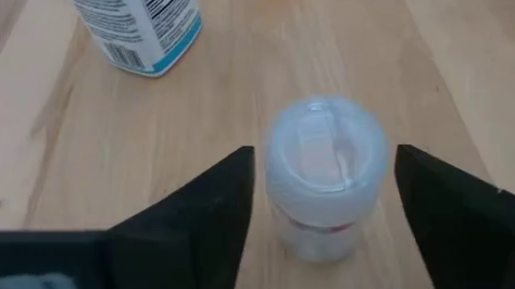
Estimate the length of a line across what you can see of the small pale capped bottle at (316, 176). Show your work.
Physical span ≈ 3.1 cm
Edges: (265, 163), (378, 193)
Span in pixels = √((378 − 265)² + (193 − 163)²) = 117 px
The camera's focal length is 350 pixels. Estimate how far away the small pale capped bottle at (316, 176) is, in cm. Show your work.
Distance = focal length × physical span ÷ span in pixels = 350 × 3.1 ÷ 117 = 9.3 cm
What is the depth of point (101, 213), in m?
0.141
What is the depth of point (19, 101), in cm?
17.5
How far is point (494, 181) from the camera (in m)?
0.144
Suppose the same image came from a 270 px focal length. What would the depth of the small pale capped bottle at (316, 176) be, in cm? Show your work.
Distance = focal length × physical span ÷ span in pixels = 270 × 3.1 ÷ 117 = 7.2 cm
